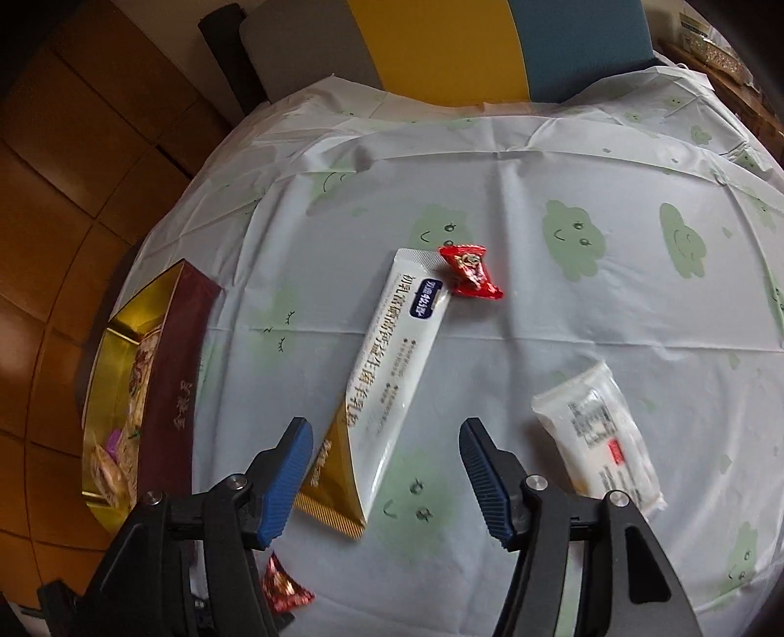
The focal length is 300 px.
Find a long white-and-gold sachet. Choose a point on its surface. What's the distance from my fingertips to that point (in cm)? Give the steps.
Where the fingertips would meet: pixel (387, 424), depth ~ 12.9 cm
Long white-and-gold sachet: pixel (387, 372), depth ~ 16.3 cm
Forward = object depth - fingertip depth = 16.3 - 12.9 = 3.4 cm
Right of the fingertips ~ 0.0 cm
Down from the fingertips ~ -2.0 cm
Total distance = sqrt(forward**2 + right**2 + down**2) = sqrt(3.4**2 + 0.0**2 + (-2.0)**2) = 3.9 cm
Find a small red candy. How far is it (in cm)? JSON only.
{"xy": [467, 271], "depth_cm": 16.2}
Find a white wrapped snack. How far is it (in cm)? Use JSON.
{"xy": [597, 431], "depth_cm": 11.0}
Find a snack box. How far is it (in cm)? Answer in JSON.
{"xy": [142, 382], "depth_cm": 23.8}
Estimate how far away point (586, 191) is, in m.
0.17
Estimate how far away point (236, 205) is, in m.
0.33
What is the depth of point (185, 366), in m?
0.21
